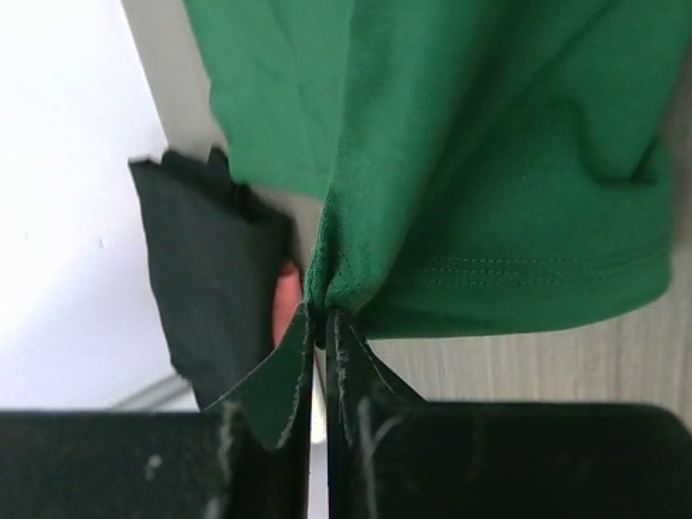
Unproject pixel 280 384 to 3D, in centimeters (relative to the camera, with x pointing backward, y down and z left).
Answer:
(-9.1, 2.0, 1.1)

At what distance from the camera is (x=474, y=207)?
0.547 feet

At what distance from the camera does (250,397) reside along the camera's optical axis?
0.281ft

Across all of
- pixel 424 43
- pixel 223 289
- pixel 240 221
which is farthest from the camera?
pixel 223 289

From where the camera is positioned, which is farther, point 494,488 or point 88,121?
point 88,121

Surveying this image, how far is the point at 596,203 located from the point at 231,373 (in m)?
0.38

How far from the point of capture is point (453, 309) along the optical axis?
17.0 cm

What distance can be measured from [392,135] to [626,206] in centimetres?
7.4

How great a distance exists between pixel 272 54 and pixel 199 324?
269 mm

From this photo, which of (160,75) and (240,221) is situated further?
(160,75)

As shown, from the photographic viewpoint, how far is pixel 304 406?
84 millimetres

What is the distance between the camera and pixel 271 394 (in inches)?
3.42

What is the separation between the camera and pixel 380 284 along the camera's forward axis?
0.491 feet

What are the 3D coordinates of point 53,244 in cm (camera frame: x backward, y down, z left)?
(-59.4, -1.6, 31.6)

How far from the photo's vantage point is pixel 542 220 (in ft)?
0.55

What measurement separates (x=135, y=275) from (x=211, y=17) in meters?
0.36

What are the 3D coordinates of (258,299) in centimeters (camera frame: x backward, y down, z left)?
(-42.8, 3.1, 6.7)

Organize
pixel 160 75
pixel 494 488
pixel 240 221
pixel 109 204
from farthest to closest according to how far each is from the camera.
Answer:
pixel 109 204 → pixel 160 75 → pixel 240 221 → pixel 494 488

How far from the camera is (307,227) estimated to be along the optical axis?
0.42 metres

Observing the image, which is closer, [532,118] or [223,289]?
[532,118]

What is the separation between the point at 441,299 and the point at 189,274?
1.248ft

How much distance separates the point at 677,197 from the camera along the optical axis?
0.18 metres

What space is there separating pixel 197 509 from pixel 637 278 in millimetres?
173
